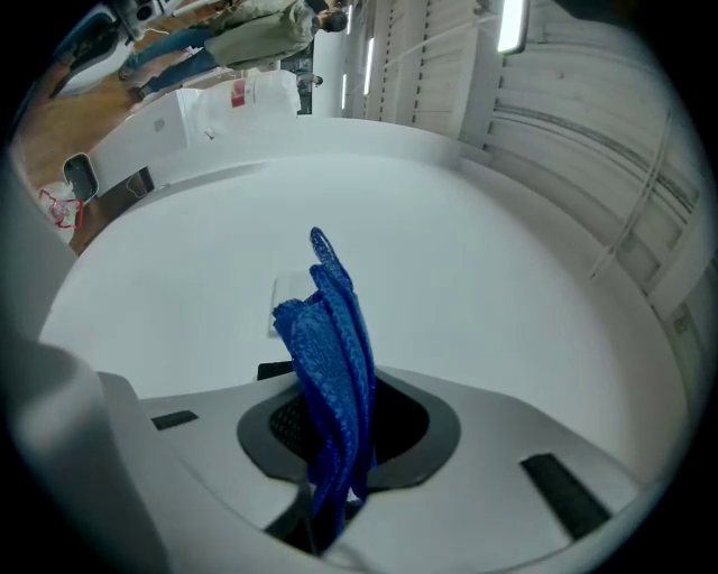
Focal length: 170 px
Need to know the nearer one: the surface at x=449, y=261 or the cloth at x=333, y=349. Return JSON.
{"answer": "cloth at x=333, y=349"}

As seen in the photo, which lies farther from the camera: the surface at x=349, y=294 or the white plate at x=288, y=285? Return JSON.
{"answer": "white plate at x=288, y=285"}

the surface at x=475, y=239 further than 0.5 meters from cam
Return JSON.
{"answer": false}

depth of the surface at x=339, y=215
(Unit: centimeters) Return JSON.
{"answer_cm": 36.1}

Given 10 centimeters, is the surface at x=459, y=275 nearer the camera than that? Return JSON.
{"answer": false}

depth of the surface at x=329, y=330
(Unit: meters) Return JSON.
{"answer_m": 0.083}

